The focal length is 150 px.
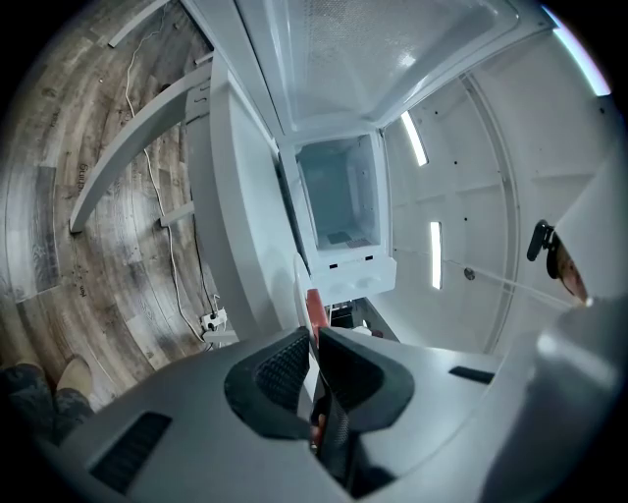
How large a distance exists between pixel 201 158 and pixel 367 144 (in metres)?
0.33

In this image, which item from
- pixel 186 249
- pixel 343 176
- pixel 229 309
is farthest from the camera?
pixel 186 249

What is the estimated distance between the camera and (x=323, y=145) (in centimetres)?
39.4

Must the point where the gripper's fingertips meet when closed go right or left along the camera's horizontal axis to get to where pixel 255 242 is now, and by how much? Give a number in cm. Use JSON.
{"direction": "left", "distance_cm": 5.6}

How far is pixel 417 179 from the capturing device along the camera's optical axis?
289.5 cm

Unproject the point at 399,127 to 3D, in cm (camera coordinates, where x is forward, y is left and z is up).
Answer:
(276.3, -210.9, 310.3)

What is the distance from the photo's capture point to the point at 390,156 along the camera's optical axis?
3.64m

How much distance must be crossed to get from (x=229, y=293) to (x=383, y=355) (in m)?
0.13

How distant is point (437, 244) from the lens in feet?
6.44

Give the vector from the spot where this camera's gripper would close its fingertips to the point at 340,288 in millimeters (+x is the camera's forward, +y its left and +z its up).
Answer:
(269, -56, -46)

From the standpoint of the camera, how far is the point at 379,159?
0.29 metres

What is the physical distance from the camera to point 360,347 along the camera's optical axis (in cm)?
6.9

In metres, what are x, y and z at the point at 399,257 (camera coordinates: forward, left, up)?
(4.198, -2.592, -0.228)

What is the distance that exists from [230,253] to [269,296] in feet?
0.16

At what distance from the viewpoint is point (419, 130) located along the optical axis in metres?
2.27

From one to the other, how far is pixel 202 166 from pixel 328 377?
0.670ft

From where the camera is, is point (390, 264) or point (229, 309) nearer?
point (229, 309)

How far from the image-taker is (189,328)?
62.9cm

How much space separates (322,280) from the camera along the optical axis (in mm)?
371

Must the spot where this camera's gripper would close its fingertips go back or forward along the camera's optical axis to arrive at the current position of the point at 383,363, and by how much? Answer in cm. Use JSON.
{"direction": "back", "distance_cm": 5.7}

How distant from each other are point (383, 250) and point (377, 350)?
352 millimetres

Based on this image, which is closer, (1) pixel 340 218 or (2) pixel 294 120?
(2) pixel 294 120

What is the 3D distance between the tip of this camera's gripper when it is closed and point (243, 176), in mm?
135

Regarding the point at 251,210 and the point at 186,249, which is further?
the point at 186,249

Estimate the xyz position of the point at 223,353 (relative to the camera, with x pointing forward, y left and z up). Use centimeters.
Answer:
(5.9, 4.7, -5.3)

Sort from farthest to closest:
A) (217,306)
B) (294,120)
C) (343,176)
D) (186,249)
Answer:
1. (217,306)
2. (186,249)
3. (343,176)
4. (294,120)

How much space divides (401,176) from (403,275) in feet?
9.27
